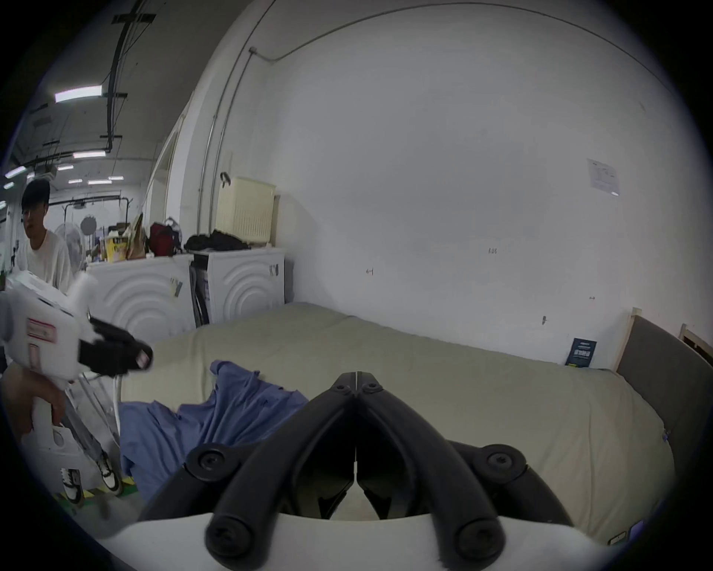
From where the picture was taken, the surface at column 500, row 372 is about 654 mm away.
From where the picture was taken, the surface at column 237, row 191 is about 1160 mm away.
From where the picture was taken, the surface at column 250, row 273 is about 1148 mm away.
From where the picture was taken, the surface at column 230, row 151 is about 1521 mm away.
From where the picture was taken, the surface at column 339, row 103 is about 1135 mm away.
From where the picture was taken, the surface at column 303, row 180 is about 1380 mm away.
